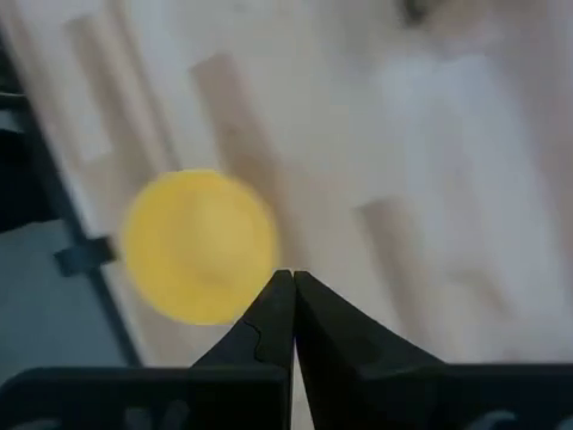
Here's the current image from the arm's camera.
Operator: If you measured from the camera, would pixel (324, 400) or pixel (473, 351) be closer?
Robot: Pixel (324, 400).
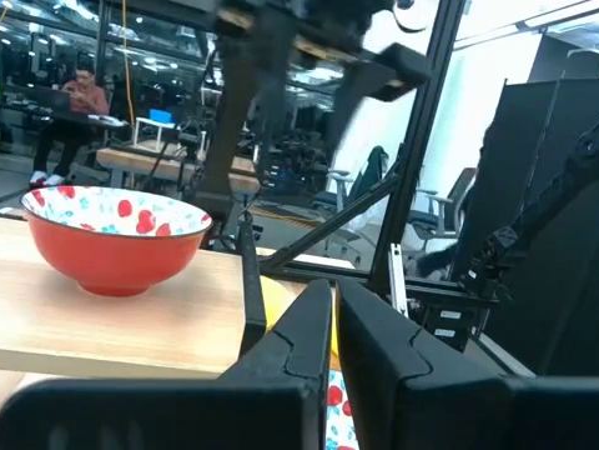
Operator: If you measured from the camera, would pixel (493, 334) or pixel (70, 131) be closer?
Robot: Pixel (493, 334).
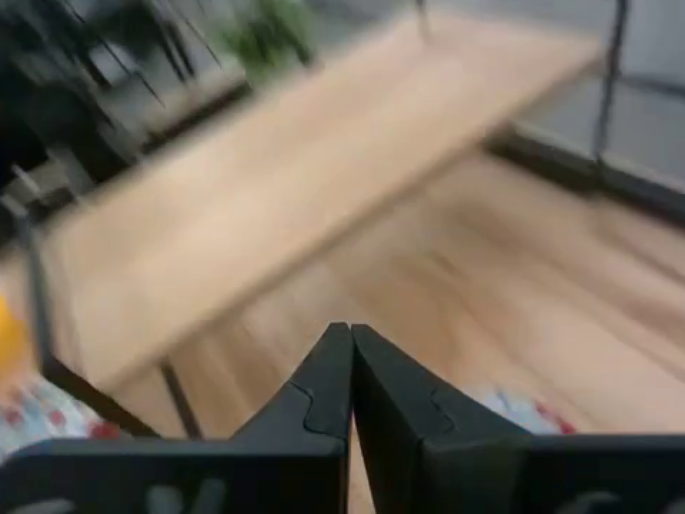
Operator: If you measured from the camera, would pixel (518, 102) or pixel (478, 237) be closer?
Robot: Pixel (518, 102).
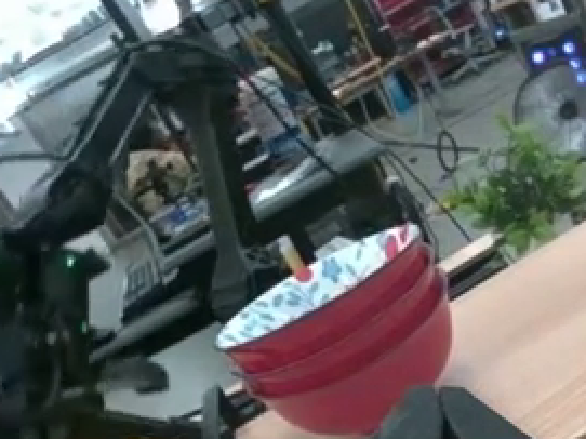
Operator: If you measured from the camera, would pixel (126, 91) or pixel (340, 301) be closer?
Robot: Pixel (340, 301).
